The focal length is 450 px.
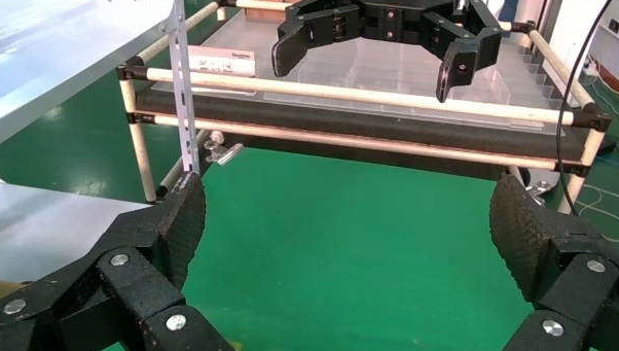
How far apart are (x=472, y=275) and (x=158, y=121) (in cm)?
80.4

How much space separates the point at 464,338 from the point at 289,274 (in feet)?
0.769

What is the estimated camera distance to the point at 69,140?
98.51 inches

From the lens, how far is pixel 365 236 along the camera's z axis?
0.676 m

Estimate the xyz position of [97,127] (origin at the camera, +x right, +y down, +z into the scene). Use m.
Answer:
(-1.224, -0.281, 2.614)

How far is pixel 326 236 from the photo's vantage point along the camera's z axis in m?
0.673

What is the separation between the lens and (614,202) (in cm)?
212.3

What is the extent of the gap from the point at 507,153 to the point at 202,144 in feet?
2.269

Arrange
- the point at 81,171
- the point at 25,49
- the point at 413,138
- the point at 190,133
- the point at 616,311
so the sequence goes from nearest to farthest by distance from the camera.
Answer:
the point at 616,311, the point at 25,49, the point at 190,133, the point at 413,138, the point at 81,171

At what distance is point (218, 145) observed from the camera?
3.354 feet

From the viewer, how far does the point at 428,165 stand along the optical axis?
102.5cm

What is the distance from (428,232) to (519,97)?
0.599 metres

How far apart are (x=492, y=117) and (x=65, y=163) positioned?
2134mm

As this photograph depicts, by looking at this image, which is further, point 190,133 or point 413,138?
point 413,138

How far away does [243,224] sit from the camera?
68.7 cm

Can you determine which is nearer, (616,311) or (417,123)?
(616,311)

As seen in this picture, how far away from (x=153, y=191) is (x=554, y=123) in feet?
3.339

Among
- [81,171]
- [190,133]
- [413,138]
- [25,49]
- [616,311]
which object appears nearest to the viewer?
[616,311]

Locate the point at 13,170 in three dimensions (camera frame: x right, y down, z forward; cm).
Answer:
(-147.3, -2.7, 227.1)

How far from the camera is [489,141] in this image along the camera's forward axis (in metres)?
0.973

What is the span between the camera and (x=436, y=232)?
686 mm

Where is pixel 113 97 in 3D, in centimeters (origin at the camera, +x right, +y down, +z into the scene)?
(-125.9, -50.5, 290.7)

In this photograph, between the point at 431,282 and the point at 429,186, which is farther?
the point at 429,186
